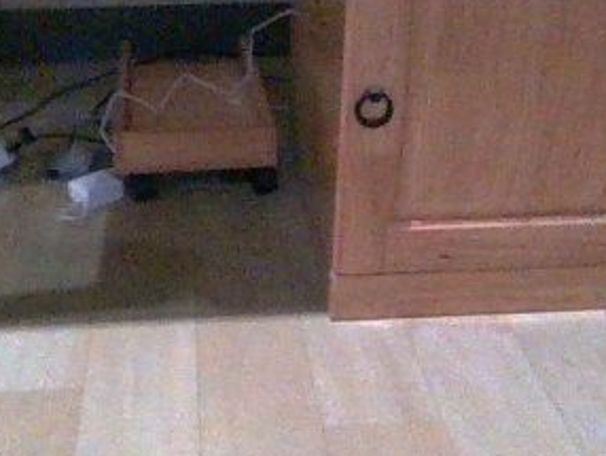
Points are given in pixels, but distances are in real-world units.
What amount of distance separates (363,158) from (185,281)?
0.317 meters

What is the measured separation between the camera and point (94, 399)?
910mm

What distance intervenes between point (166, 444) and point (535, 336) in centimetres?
47.1

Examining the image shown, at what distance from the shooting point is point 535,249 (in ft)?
3.413

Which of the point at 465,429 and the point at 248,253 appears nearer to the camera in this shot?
the point at 465,429

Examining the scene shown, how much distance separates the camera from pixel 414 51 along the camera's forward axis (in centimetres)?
90.4

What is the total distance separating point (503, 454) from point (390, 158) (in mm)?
340

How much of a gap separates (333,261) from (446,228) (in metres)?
0.138

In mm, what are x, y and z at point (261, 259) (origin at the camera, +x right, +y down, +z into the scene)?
(-58, 45, 1174)

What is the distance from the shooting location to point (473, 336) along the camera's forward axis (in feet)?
3.403

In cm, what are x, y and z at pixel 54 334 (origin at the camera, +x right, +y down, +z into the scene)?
(-30.4, 12.9, 101.1)

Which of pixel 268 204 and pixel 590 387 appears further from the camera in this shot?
pixel 268 204

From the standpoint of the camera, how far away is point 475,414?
3.001 feet

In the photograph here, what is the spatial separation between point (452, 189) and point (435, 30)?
0.187 m

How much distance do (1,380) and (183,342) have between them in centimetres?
21.3

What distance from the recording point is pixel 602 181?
1009mm

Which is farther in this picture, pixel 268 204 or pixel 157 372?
pixel 268 204

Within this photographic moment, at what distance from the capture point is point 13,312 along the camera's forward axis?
41.08 inches

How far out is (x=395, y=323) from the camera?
3.456ft

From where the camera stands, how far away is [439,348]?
1013mm

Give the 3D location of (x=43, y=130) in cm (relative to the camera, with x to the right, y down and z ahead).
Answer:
(-48.0, -18.0, 154.3)
